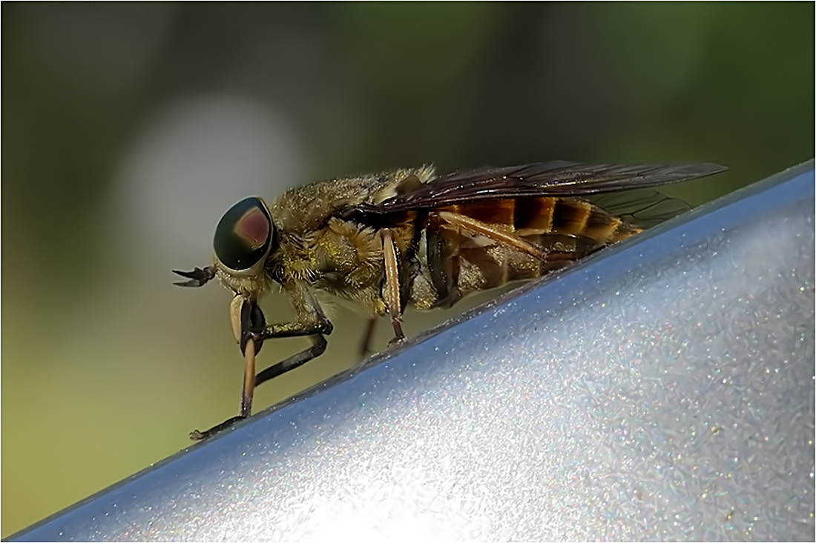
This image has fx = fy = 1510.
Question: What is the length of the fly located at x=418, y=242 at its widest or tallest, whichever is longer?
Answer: 2.3 cm

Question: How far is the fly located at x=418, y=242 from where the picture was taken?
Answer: 6.3 cm

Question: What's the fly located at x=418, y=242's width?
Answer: 0.6 cm

